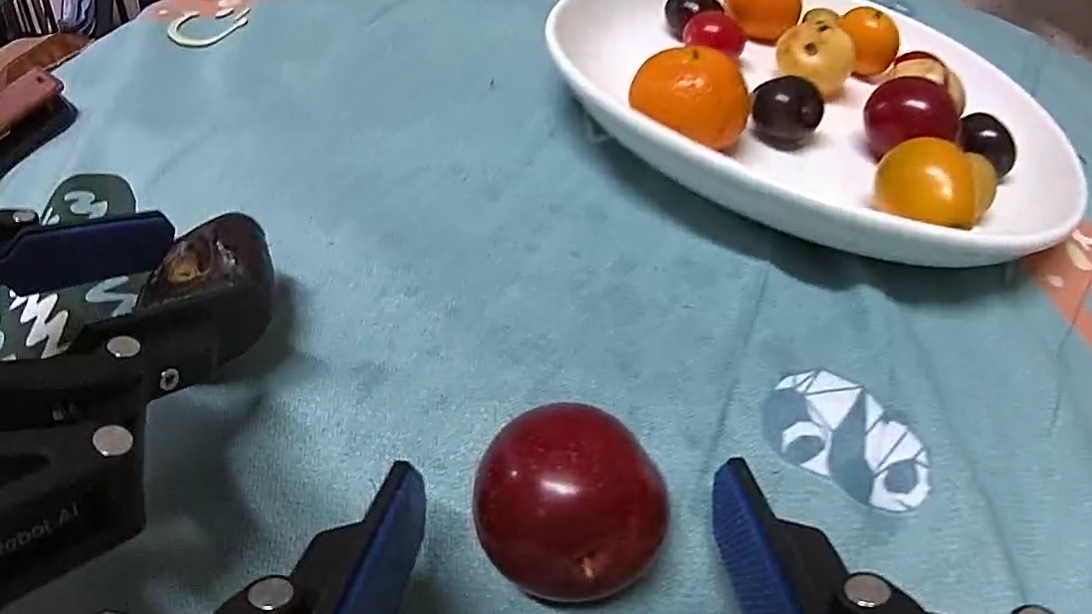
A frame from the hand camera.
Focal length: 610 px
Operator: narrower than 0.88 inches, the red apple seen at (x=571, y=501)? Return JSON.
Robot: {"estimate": false}
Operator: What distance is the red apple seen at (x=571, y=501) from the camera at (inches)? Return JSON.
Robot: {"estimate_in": 4.1}
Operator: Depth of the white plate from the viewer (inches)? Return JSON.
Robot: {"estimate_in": 11.0}
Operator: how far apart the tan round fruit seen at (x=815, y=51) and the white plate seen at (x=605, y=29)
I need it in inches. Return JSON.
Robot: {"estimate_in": 4.0}
